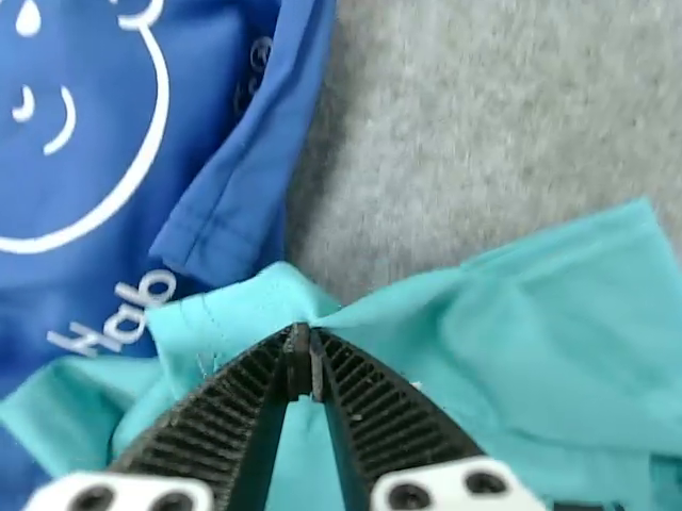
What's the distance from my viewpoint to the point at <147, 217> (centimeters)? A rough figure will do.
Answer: 15 cm
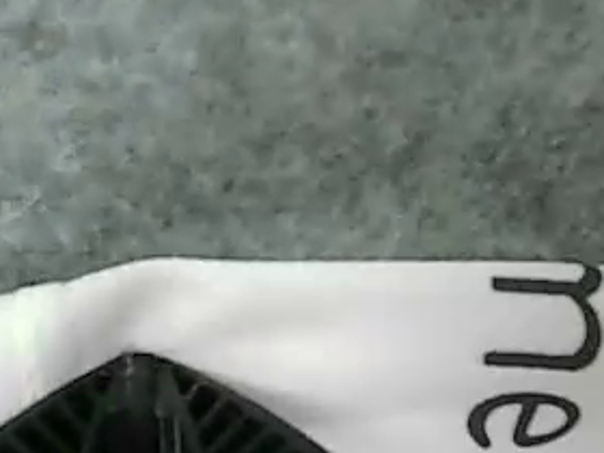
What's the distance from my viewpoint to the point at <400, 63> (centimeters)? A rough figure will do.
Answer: 11 cm
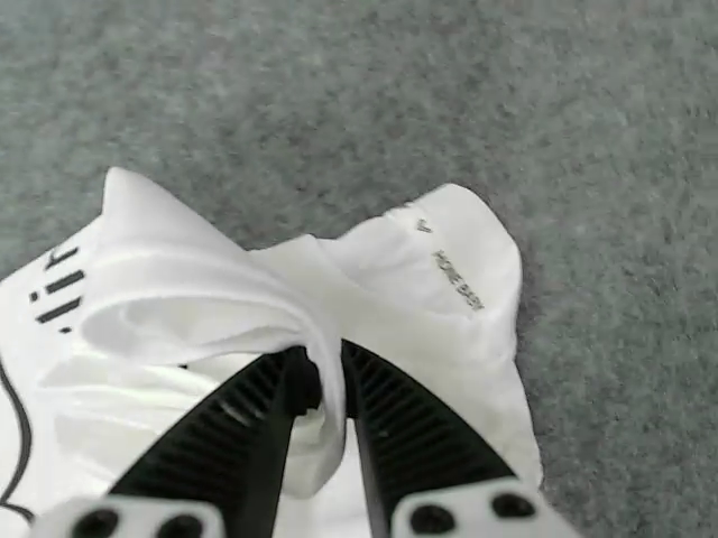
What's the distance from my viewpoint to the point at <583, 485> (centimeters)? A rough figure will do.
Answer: 20 cm
